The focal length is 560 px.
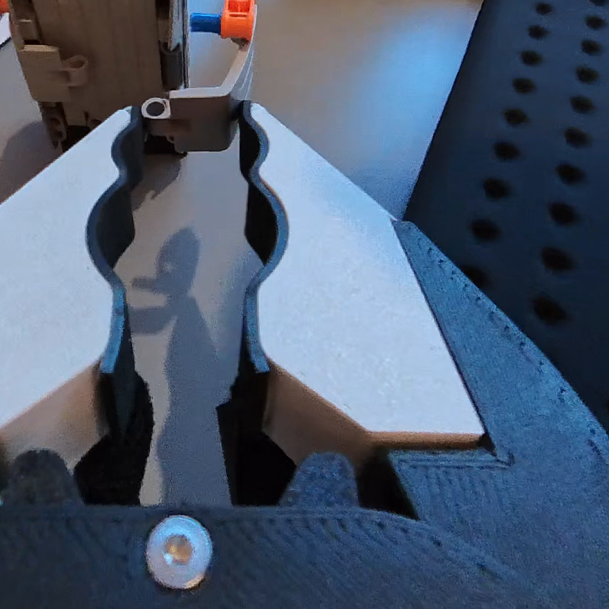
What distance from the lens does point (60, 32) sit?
15.9 cm

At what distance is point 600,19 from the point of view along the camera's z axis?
283 mm

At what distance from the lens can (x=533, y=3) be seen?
0.931 feet

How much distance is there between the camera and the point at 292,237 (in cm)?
9.2

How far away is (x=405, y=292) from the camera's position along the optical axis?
8.8 centimetres

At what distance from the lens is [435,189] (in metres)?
0.226

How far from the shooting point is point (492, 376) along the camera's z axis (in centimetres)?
8.0

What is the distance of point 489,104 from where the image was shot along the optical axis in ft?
0.809
